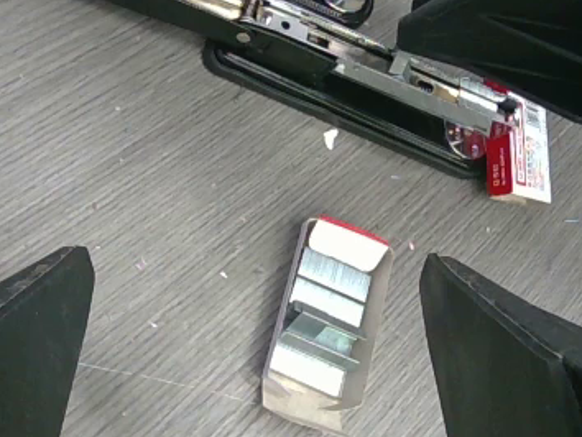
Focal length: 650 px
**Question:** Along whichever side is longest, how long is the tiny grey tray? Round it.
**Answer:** 8 cm

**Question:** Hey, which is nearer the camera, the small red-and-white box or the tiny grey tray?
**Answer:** The tiny grey tray

